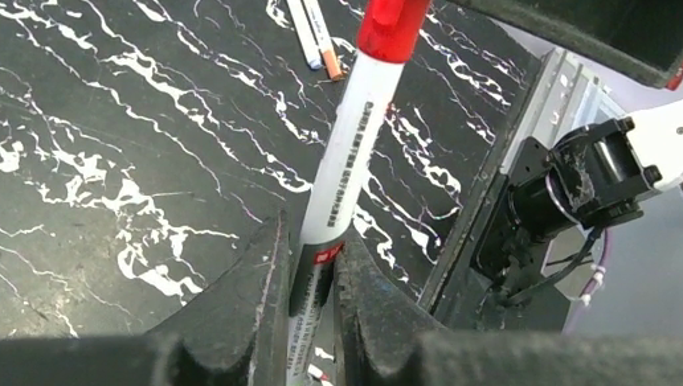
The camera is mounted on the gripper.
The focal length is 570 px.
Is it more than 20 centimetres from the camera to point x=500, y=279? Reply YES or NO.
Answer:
YES
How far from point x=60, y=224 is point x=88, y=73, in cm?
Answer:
The direct distance between point x=88, y=73 and point x=60, y=224 works out to 12.7 centimetres.
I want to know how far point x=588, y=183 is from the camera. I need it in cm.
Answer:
The distance between the lens and point x=588, y=183 is 48.8 centimetres.
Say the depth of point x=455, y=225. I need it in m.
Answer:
The range from the camera to point x=455, y=225 is 0.556 metres.
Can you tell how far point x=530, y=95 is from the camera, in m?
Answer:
From where the picture was taken, point x=530, y=95 is about 0.702 metres away.
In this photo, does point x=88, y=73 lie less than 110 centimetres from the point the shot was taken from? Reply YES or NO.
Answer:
YES
